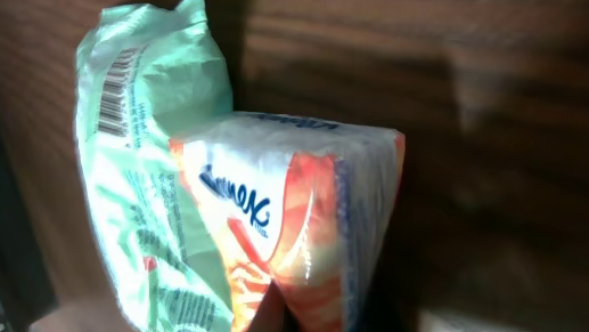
What distance is pixel 105,83 from the camera at? A rough figure will do. Say it as you would aloud.
one hundred six millimetres
What's the depth of pixel 415,106 in this frame? A rough figure will do. Say it as you would aloud.
seventy-three millimetres
Which is closer to the camera if you compare pixel 547,46 and pixel 284,86?
pixel 547,46
Need depth of pixel 492,30 from the camera. A rough figure will do. Say it as you would aloud.
fifty-nine millimetres
am i right that pixel 325,67 is further from camera than pixel 150,199
no
I want to know how far pixel 492,30 is from pixel 105,83. A rough figure will do. Say it as you would aloud.
ninety-seven millimetres
